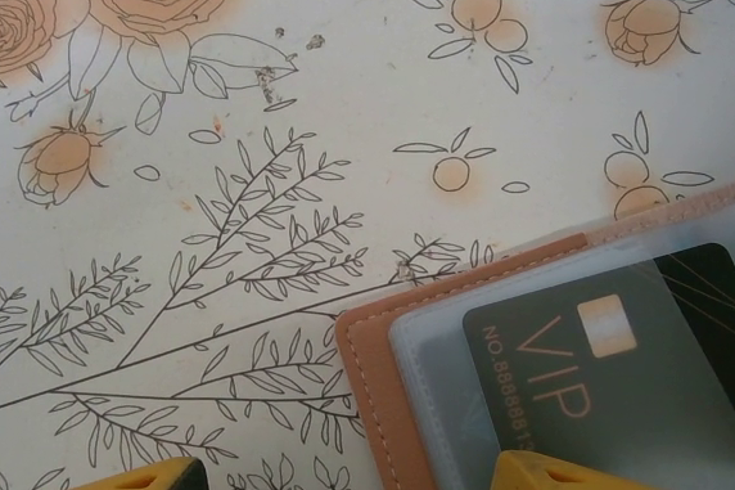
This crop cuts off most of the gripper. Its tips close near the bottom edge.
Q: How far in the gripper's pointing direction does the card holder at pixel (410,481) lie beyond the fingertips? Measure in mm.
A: About 8 mm along the axis.
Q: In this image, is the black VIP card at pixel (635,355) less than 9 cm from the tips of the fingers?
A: Yes
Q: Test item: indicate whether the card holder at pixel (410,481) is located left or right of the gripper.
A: Right, as far as I can tell.
